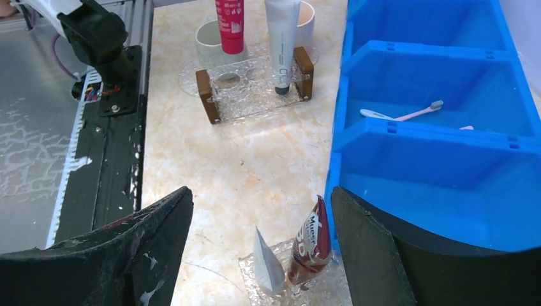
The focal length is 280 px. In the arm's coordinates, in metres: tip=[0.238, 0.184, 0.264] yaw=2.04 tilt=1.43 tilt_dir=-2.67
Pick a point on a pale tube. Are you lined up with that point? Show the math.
Pale tube: at (277, 20)
Spot straight below the gripper: (269, 242)
Offset right in the image ≈ 0.012 m
Offset up in the image ≈ 0.307 m
Image right, in the arm's axes = (cos(yaw), sin(yaw)) = (cos(2.04), sin(2.04)) = (-0.452, 0.892)
Image up, in the arm's axes = (-sin(yaw), cos(yaw)) = (-0.892, -0.452)
Move = offset right × image right + offset up × image up = 0.012 × (-0.452, 0.892) + 0.307 × (-0.892, -0.452) = (-0.279, -0.128) m
New position = tip + move = (0.238, 0.184) + (-0.279, -0.128) = (-0.041, 0.056) m
Distance to move = √((-0.279)² + (-0.128)²) = 0.307 m
Lined up (within 0.02 m)? 0.307 ≥ 0.02, so no
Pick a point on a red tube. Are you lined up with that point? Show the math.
Red tube: at (233, 34)
Spot straight below the gripper: (269, 242)
Offset right in the image ≈ -0.042 m
Offset up in the image ≈ 0.242 m
Image right, in the arm's axes = (cos(yaw), sin(yaw)) = (cos(2.04), sin(2.04)) = (-0.452, 0.892)
Image up, in the arm's axes = (-sin(yaw), cos(yaw)) = (-0.892, -0.452)
Move = offset right × image right + offset up × image up = -0.042 × (-0.452, 0.892) + 0.242 × (-0.892, -0.452) = (-0.197, -0.147) m
New position = tip + move = (0.238, 0.184) + (-0.197, -0.147) = (0.041, 0.037) m
Distance to move = √((-0.197)² + (-0.147)²) = 0.246 m
Lined up (within 0.02 m)? 0.246 ≥ 0.02, so no
